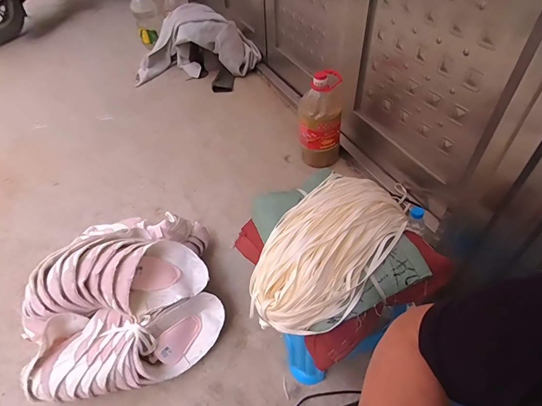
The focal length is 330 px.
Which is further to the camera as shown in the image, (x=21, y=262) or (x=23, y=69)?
(x=23, y=69)

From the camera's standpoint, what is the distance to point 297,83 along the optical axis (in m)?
1.74

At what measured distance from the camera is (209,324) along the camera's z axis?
847 mm

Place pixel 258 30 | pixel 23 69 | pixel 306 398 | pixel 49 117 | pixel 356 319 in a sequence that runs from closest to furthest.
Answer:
pixel 356 319 < pixel 306 398 < pixel 49 117 < pixel 258 30 < pixel 23 69

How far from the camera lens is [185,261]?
87.4 cm

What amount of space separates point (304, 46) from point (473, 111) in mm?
918

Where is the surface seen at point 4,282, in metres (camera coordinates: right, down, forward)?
(-0.794, 0.237, 1.061)

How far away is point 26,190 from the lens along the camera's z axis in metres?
1.36

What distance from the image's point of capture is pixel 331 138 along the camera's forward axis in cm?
125.9

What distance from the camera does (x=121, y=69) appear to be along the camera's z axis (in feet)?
6.85

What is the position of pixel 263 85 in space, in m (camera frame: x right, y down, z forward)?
(-0.036, -0.643, 1.830)

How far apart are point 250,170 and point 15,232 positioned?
2.718ft

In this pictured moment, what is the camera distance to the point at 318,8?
53.03 inches

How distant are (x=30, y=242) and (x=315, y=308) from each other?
103.9cm

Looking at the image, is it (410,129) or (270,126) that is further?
(270,126)

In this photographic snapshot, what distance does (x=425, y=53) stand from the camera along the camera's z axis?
0.93m

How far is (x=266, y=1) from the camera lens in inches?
68.38

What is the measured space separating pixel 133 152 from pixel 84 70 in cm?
104.2

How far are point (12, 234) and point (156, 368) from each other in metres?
0.77

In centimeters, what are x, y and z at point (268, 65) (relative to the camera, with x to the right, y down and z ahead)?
(-0.8, -80.5, 195.6)

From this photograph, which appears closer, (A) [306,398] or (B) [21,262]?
(A) [306,398]

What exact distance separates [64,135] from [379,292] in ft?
5.19

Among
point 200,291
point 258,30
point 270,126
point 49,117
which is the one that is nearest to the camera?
point 200,291
